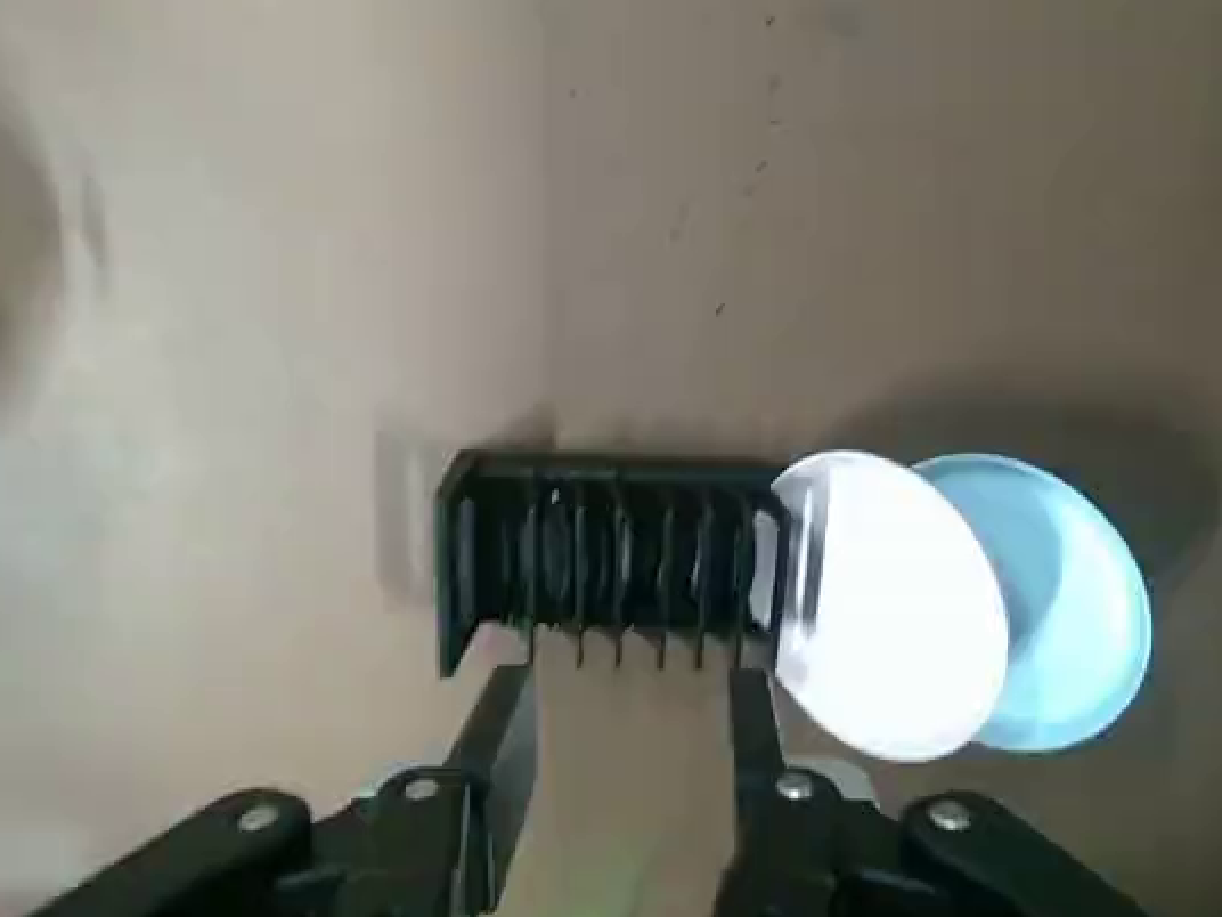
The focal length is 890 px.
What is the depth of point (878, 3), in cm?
51.6
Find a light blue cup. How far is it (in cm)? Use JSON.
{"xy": [1072, 582], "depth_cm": 52.0}
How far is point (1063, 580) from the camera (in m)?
0.525
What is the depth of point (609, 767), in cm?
63.7
